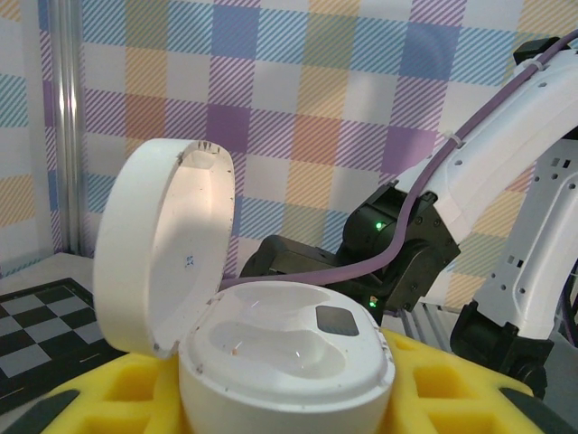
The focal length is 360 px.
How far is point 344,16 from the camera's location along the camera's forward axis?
2.052ft

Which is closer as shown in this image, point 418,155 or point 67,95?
point 418,155

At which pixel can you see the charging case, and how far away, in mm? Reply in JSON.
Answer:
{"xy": [284, 362], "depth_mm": 60}

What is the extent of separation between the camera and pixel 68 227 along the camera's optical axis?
2.566ft

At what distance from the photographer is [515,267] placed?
35.8 centimetres

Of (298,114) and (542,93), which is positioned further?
(298,114)

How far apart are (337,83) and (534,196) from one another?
0.406 m

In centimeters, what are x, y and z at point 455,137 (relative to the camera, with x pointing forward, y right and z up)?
(29.3, 14.3, 6.7)

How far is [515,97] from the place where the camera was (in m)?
0.288

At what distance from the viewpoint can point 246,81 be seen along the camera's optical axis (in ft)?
2.229

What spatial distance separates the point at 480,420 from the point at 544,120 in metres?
0.302

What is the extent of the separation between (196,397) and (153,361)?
0.062 feet

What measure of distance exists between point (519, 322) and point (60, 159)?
839 mm

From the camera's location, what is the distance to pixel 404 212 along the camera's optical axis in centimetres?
26.5

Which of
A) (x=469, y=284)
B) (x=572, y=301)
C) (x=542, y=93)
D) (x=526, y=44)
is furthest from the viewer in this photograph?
(x=469, y=284)

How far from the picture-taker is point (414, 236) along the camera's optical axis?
262 mm

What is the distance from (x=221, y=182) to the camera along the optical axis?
0.300 feet

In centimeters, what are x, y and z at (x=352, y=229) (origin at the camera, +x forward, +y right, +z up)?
(30.4, 5.9, -0.9)
